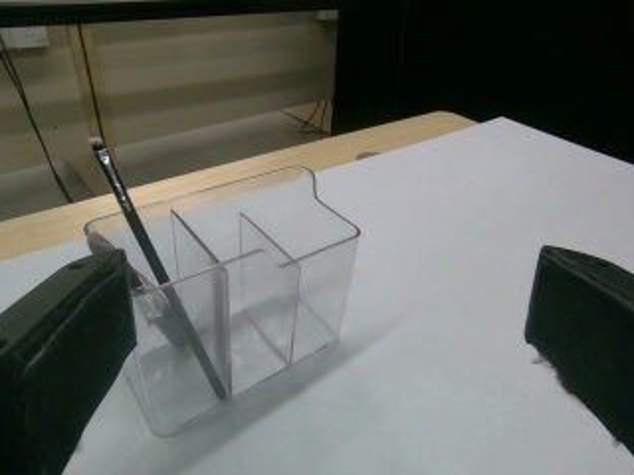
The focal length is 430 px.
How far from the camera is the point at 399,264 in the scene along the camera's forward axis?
354 mm

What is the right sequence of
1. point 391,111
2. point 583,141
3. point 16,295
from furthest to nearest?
point 391,111
point 583,141
point 16,295

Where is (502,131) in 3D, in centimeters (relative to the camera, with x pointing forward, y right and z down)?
(62.3, 26.0, -15.0)

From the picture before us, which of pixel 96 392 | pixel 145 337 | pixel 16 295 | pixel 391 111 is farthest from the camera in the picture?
pixel 391 111

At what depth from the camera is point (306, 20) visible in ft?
5.53

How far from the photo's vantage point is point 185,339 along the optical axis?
186mm

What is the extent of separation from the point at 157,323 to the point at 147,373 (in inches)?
1.20

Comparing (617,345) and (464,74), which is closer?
(617,345)

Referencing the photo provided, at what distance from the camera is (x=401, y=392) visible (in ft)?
0.84

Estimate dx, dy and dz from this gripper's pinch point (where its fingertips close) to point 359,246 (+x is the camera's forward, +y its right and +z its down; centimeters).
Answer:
(25.6, 3.3, 0.1)

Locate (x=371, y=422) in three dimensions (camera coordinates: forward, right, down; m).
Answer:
(0.237, 0.029, 0.102)

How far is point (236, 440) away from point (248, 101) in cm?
163.5

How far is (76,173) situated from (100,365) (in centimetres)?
169.2

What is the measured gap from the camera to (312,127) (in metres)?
2.18

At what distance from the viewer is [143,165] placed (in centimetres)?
163.6

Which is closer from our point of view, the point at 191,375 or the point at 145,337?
the point at 145,337

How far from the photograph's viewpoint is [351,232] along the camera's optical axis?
23.9 centimetres

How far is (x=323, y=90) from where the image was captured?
194.1 centimetres

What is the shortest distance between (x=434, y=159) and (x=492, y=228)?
14.5 cm

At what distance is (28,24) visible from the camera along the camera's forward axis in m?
0.77

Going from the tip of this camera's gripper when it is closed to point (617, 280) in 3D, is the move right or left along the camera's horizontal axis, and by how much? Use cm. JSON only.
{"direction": "right", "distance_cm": 5.1}

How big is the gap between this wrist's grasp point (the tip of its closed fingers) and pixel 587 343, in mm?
58

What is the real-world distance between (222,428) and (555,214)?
38.3cm

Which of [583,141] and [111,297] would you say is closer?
[111,297]

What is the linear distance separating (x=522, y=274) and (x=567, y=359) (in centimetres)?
29.9

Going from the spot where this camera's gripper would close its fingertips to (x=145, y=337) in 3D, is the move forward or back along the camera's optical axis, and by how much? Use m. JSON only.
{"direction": "forward", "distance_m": 0.058}

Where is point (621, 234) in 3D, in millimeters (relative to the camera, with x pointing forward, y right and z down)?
(425, 287, -3)
